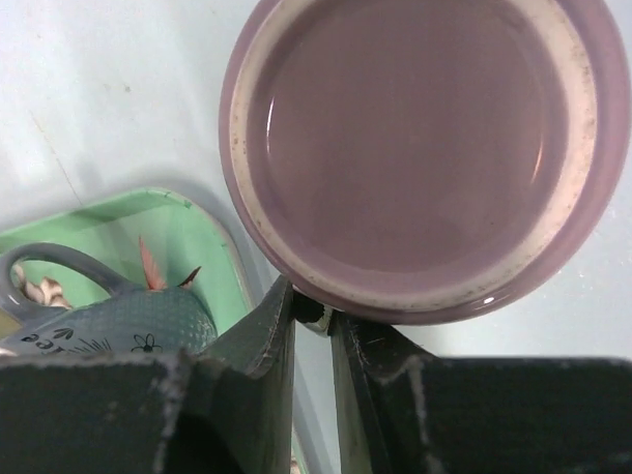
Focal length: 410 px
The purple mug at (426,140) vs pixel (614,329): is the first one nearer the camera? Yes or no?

yes

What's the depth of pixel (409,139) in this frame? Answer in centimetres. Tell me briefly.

Looking through the camera, pixel (409,139) is about 8.6 centimetres away.

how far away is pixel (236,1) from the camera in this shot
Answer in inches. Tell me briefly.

Along the camera's viewing axis, pixel (236,1) is 6.6 inches out.

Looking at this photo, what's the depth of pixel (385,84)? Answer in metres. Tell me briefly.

The distance between the lens and pixel (385,84) is 0.085 metres.

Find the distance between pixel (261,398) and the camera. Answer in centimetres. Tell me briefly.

The distance between the lens and pixel (261,398) is 5.5 centimetres.

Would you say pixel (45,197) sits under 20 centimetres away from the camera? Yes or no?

no

